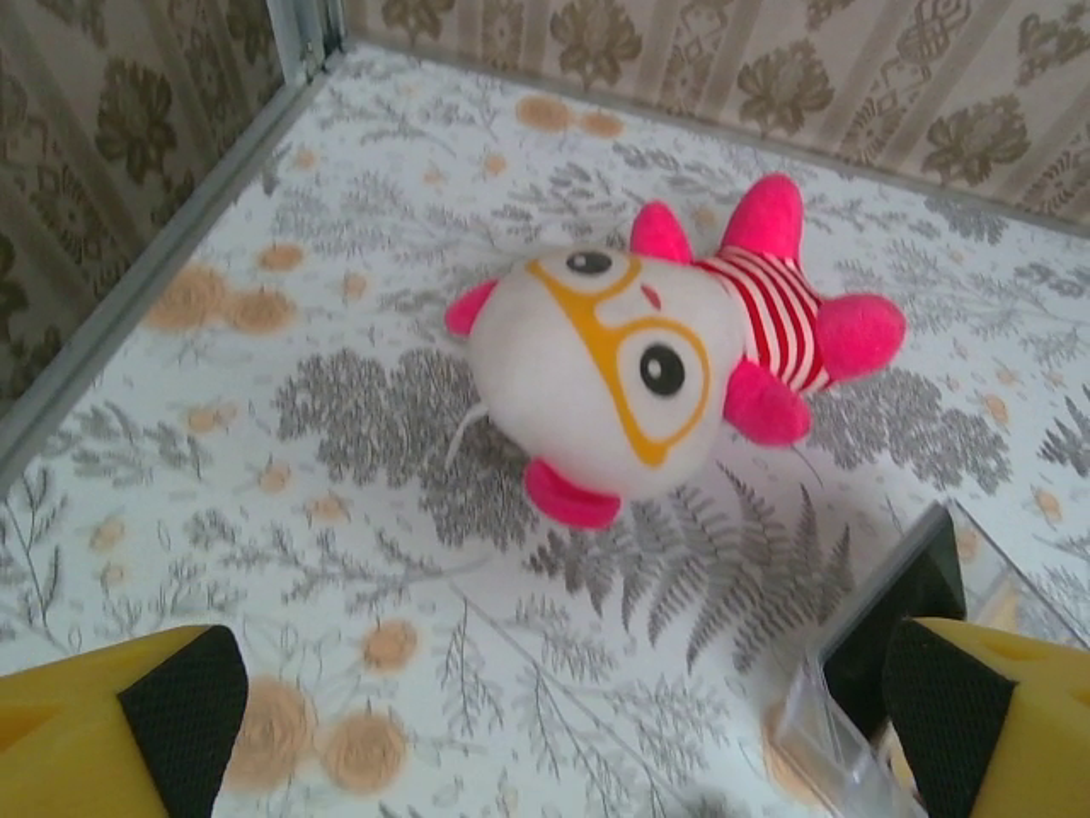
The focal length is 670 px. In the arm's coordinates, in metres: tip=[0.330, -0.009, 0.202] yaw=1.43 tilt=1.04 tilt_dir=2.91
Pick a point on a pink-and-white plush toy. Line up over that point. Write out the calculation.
Pink-and-white plush toy: pixel (610, 357)
Where the gripper would land: (490, 773)
Offset right in the picture ~ 0.036 m
Offset up in the picture ~ 0.134 m
Picture right, in the arm's axes = (cos(yaw), sin(yaw)) = (cos(1.43), sin(1.43)) = (0.140, 0.990)
Picture up, in the arm's axes = (-sin(yaw), cos(yaw)) = (-0.990, 0.140)
Move = offset right * picture right + offset up * picture up = 0.036 * (0.140, 0.990) + 0.134 * (-0.990, 0.140) = (-0.128, 0.054) m
Goal = tip + move = (0.330, -0.009) + (-0.128, 0.054) = (0.202, 0.045) m
Distance to move = sqrt((-0.128)**2 + 0.054**2) = 0.139 m
Lined up before the move (within 0.02 m)? 0.139 >= 0.02, so no
